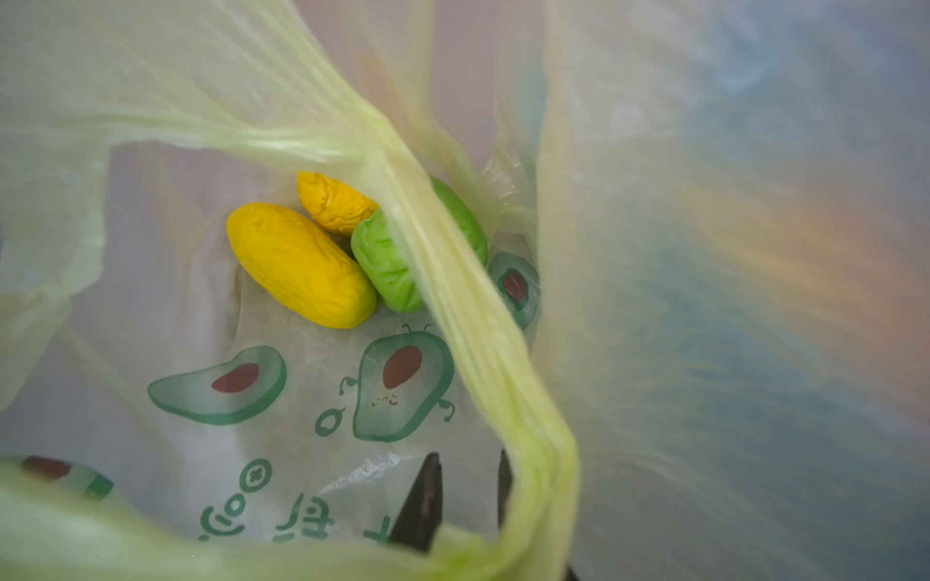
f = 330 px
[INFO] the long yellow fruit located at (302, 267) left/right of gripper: left
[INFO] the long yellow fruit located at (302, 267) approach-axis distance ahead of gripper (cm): 12
